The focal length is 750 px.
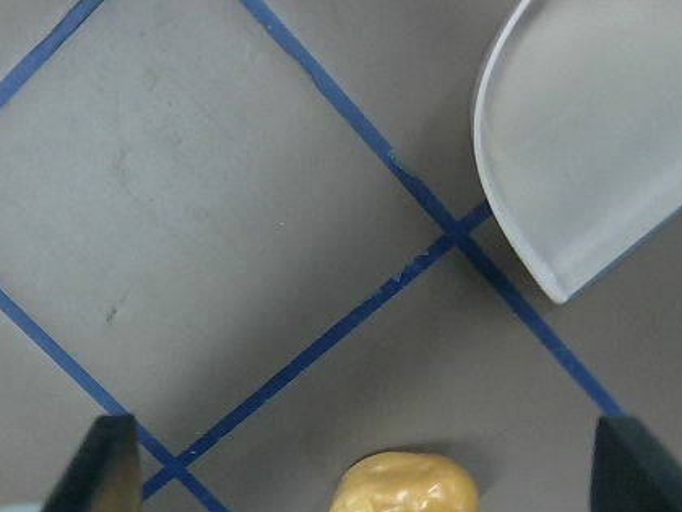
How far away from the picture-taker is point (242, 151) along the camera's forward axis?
0.43 metres

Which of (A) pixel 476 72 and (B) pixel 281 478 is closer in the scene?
(A) pixel 476 72

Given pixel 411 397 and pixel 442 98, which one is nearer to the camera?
pixel 442 98

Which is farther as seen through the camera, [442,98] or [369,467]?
[369,467]

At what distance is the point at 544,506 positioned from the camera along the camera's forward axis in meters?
0.48

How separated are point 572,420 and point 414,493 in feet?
0.36

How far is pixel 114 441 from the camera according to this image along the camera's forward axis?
0.416 feet

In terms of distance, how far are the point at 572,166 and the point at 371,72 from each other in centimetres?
12.8

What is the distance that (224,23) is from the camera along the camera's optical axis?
1.369 feet

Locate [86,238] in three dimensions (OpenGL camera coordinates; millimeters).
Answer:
(-151, 11, -441)

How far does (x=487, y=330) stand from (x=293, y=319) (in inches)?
4.68

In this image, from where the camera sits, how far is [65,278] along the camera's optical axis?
0.45m

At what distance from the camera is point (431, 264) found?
452 mm

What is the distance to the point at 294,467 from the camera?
480 millimetres

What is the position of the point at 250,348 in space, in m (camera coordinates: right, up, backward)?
(-0.056, -0.057, -0.460)

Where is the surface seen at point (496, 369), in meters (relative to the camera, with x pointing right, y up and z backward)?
(0.095, -0.070, -0.467)

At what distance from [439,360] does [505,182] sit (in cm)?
11.4

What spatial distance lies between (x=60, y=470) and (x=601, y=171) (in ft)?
1.25

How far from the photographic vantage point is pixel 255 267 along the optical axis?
44.9 centimetres

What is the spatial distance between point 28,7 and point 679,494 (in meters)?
0.41

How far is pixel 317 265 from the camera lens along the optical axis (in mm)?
450
